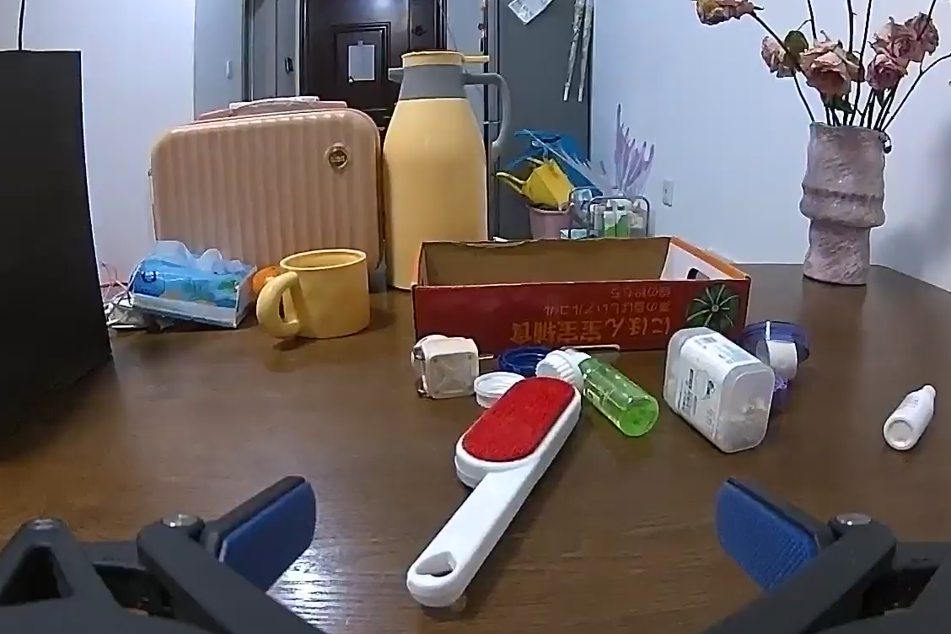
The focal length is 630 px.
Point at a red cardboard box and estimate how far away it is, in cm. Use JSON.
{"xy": [630, 295], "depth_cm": 58.2}
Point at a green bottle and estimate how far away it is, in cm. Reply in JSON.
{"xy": [611, 390], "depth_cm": 45.6}
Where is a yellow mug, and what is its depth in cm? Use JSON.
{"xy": [325, 287], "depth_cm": 62.6}
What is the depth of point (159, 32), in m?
2.411
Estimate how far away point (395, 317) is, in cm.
71.1
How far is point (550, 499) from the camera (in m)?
0.369
